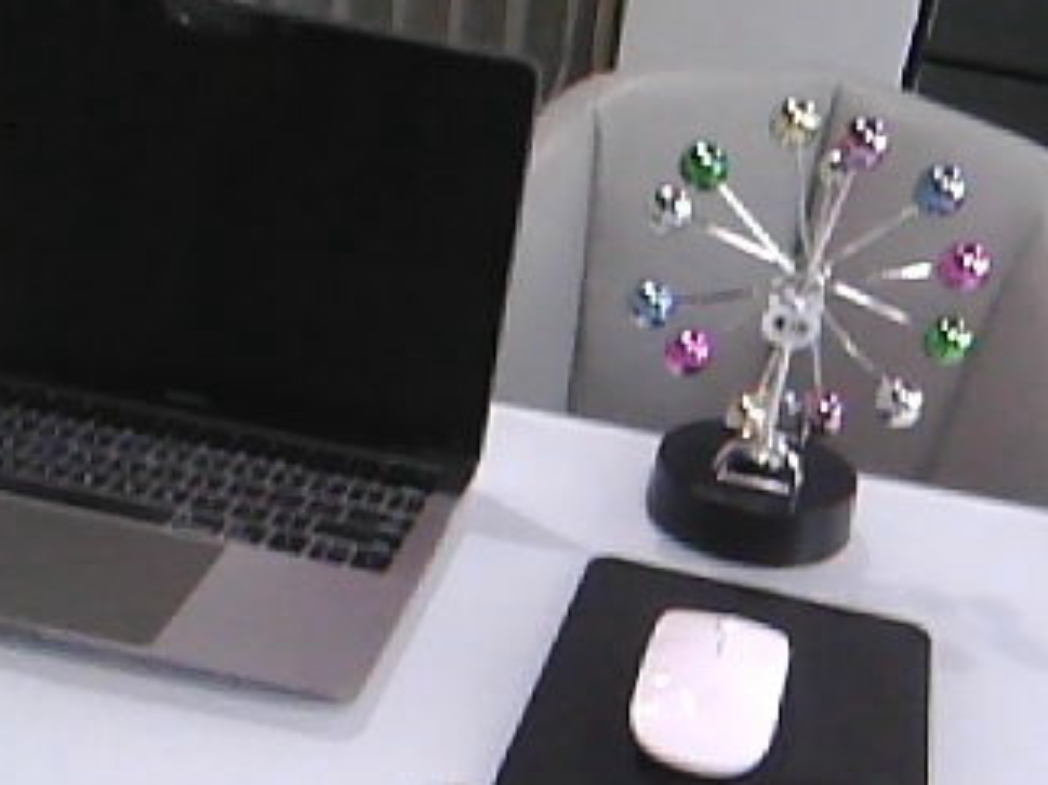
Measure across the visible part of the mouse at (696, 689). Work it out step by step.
Physical size ~ 5.8 cm
Edge pixels: (636, 675), (778, 710)
Size in pixels = sqrt((778 - 636)**2 + (710 - 675)**2) = 146 px
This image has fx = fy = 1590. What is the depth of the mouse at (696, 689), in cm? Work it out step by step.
Depth = focal length * physical size / size in pixels = 1590 * 5.8 / 146 = 63.2 cm
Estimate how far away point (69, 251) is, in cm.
79.1
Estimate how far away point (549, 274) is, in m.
0.995
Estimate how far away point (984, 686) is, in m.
0.711
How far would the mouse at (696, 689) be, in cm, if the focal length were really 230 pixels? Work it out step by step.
Depth = focal length * physical size / size in pixels = 230 * 5.8 / 146 = 9.1 cm
